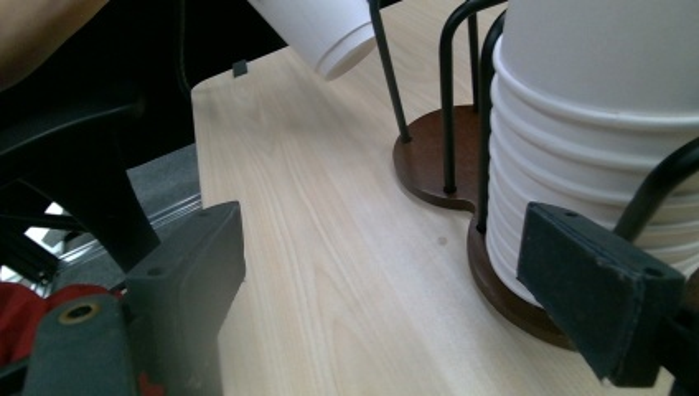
Which one is less deep in the scene, pixel (330,375) or pixel (254,256)?
(A) pixel (330,375) (B) pixel (254,256)
Answer:
A
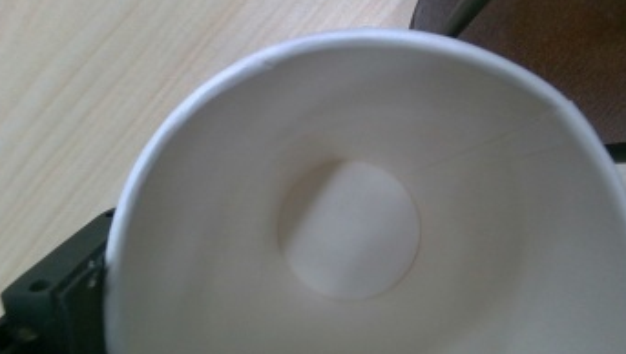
Which one is less deep in the scene, pixel (559,137) or pixel (311,245)?
(A) pixel (559,137) (B) pixel (311,245)
Answer:
A
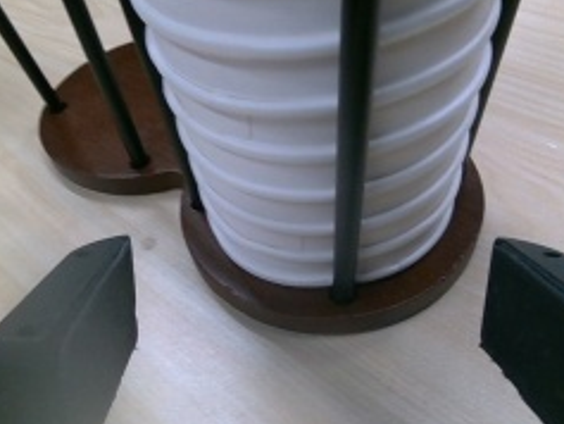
Which one is less deep in the scene, pixel (79,60) or pixel (515,234)?
(A) pixel (515,234) (B) pixel (79,60)
Answer:
A
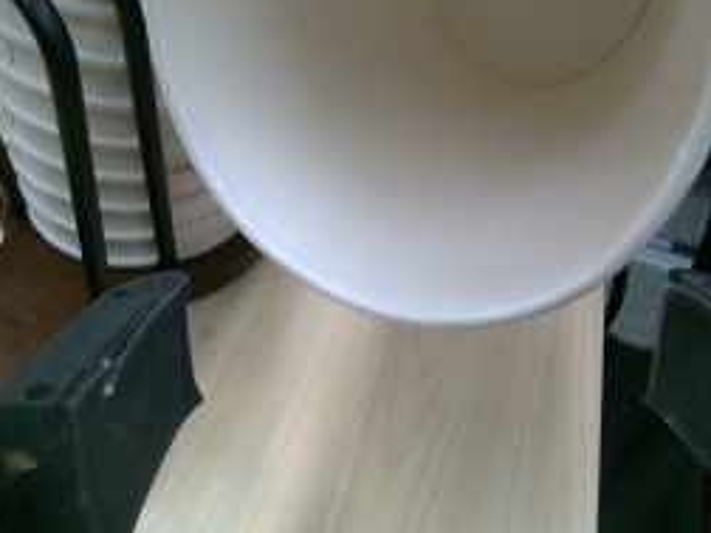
Which one is less deep in the scene, pixel (292,506) or pixel (83,18)?
(A) pixel (83,18) (B) pixel (292,506)
Answer:
A
